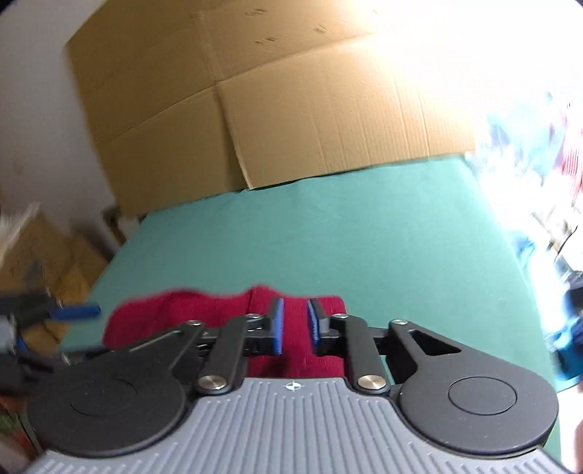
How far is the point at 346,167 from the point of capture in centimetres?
52.1

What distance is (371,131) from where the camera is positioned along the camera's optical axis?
46.7cm

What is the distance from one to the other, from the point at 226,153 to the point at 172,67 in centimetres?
23.0

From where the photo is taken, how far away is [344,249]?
0.380 meters

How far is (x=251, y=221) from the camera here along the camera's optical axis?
51.5 centimetres

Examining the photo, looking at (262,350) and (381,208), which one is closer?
(262,350)

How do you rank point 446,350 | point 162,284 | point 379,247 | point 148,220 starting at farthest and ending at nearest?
point 148,220, point 162,284, point 379,247, point 446,350

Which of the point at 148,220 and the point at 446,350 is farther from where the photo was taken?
the point at 148,220

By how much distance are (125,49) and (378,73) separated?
0.574m

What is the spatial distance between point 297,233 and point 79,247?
37.97 inches

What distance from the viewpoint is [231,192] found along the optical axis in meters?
0.601

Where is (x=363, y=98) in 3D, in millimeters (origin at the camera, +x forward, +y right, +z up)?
(429, 127, 273)

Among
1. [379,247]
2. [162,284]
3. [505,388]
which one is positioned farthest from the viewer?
[162,284]

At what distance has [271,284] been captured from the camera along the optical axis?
0.379 metres

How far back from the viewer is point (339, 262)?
0.364 m

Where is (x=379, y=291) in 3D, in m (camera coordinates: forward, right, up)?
(0.309, 0.102, -0.050)

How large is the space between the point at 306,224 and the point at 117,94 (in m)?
0.558

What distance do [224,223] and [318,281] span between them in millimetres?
276

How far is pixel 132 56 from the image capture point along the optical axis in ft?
1.411

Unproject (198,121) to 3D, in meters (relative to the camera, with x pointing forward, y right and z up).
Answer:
(0.497, -0.195, 0.264)

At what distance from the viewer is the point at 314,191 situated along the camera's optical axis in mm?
515

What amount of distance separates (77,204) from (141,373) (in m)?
1.179
